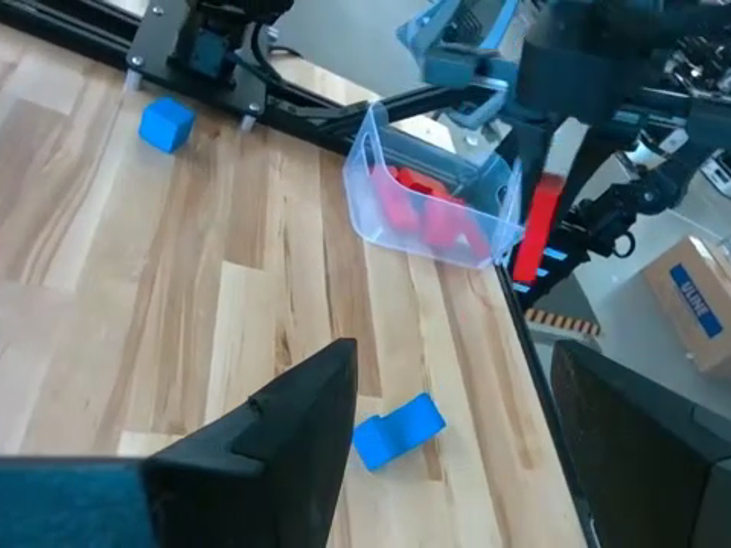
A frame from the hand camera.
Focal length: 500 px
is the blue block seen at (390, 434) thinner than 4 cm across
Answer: Yes
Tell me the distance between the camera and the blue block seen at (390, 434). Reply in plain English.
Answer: The camera is 34.4 cm from the blue block seen at (390, 434).
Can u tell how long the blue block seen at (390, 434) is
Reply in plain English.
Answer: About 6.3 cm.
